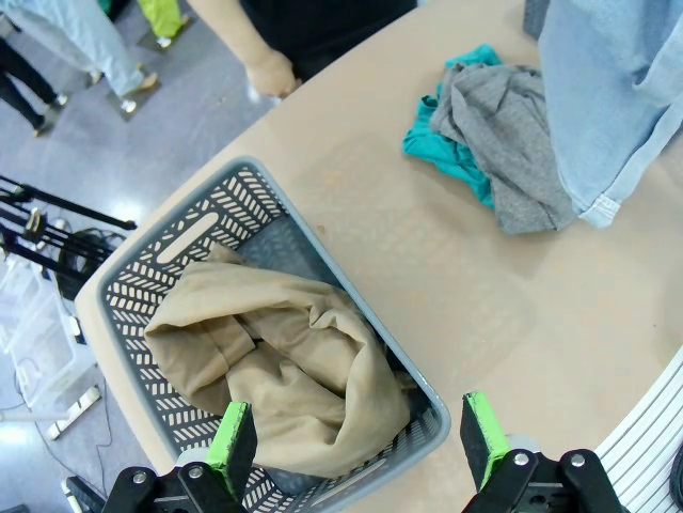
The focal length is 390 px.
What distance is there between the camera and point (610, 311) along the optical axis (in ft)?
1.170

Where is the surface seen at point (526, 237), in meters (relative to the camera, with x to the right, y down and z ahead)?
(0.206, -0.024, 0.397)

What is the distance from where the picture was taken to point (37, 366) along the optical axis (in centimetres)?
150.5

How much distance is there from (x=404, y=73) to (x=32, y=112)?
2586 millimetres

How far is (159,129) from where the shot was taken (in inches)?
65.44

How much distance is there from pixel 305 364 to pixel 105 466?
1.630 m

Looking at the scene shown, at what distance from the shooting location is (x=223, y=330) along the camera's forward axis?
0.383 meters

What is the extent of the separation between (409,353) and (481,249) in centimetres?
13.7

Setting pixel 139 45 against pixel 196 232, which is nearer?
pixel 196 232

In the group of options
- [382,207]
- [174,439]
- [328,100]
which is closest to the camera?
[174,439]

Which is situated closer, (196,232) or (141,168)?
(196,232)

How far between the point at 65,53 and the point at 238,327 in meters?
2.391

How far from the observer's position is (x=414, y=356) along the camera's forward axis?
1.294 ft

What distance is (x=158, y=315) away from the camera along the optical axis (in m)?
0.333

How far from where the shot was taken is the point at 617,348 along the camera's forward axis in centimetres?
34.6

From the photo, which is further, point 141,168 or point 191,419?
point 141,168

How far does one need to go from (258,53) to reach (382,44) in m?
0.215

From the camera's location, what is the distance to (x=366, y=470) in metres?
0.301

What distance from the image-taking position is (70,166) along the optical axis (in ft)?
5.866

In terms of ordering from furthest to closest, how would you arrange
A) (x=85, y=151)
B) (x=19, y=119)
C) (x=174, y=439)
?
(x=19, y=119), (x=85, y=151), (x=174, y=439)

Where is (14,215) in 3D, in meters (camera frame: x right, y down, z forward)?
(-0.953, -0.129, 0.835)

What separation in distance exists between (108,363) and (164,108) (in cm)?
161.4

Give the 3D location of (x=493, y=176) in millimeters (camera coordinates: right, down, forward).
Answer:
(154, -84, 366)
